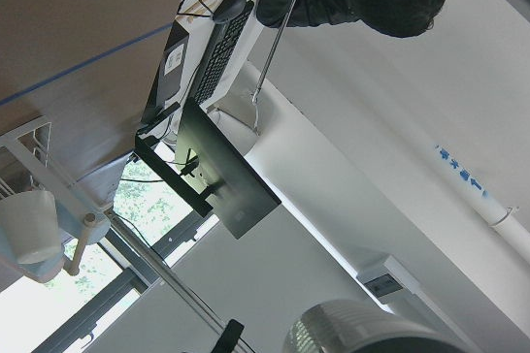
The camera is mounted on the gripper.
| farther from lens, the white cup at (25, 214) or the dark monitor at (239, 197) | The dark monitor |
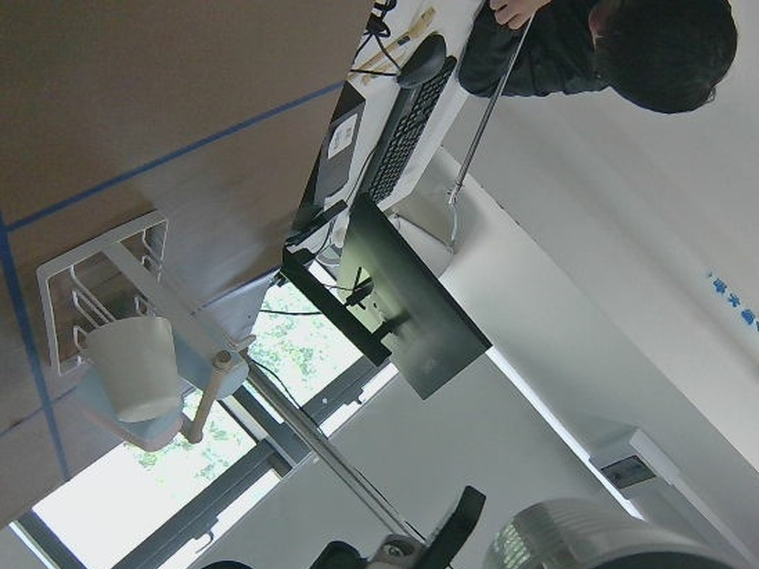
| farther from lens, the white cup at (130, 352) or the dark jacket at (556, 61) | The dark jacket |
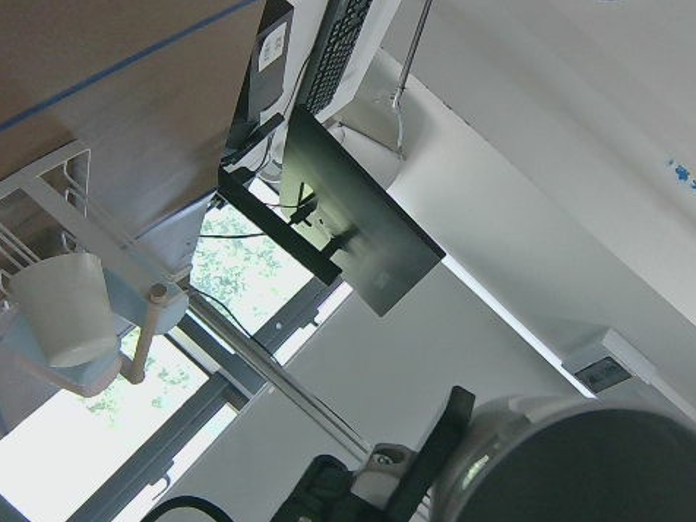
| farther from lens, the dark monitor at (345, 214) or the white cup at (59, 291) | The dark monitor |
